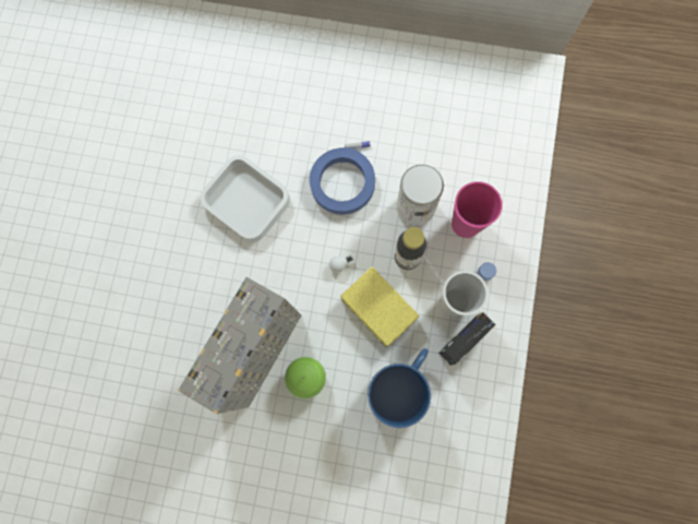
The direct distance between the box @ (467, 338) and the can @ (419, 194) works out to 9 inches.
Measured from the camera, the farther of the box @ (467, 338) and the spot at pixel (533, 362) is the spot at pixel (533, 362).
The vector from the tray @ (245, 198) to the cup @ (476, 209) has a length of 15 inches.
The range from the camera to the can @ (419, 194) is 35 inches.
The cup @ (476, 209) appears at a camera distance of 39 inches.
Taking depth into account, the spot at pixel (533, 362) and the spot at pixel (532, 380) are 2 inches apart.
Comparing how far the spot at pixel (381, 390) and the spot at pixel (532, 380) are from the camera, the nearer is the spot at pixel (381, 390).
